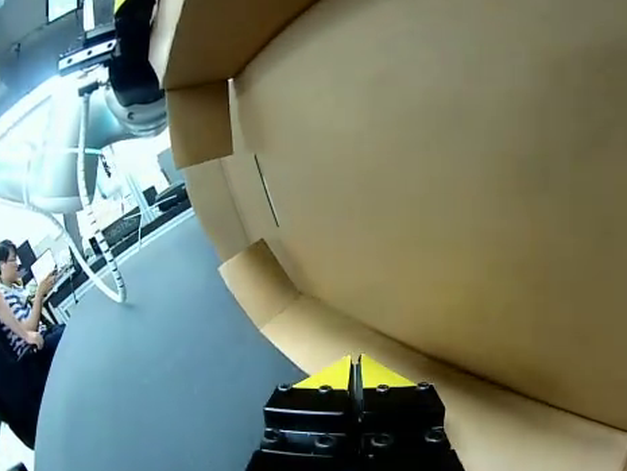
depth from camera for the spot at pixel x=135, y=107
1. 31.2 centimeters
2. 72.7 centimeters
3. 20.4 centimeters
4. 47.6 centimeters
3.
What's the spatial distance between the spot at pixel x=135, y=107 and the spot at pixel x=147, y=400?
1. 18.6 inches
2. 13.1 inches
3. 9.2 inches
3.
